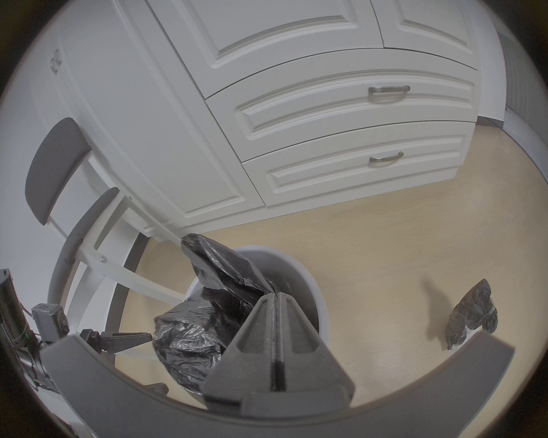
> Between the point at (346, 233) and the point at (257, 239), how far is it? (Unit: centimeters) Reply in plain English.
From the point at (257, 239) to the point at (346, 233) it is 31.5 cm.
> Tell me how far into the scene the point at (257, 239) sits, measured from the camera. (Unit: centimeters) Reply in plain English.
The estimated depth of the point at (257, 239) from the camera is 55.0 cm.
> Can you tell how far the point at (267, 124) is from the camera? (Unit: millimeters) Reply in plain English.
From the lens, the point at (267, 124) is about 302 mm away.
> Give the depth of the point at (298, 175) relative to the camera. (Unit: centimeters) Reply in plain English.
Seen from the camera, the point at (298, 175) lies at a depth of 40.9 cm.
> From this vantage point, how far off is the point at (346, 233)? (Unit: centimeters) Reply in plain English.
The range from the camera to the point at (346, 233) is 43.4 cm.
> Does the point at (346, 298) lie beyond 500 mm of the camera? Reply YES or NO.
NO
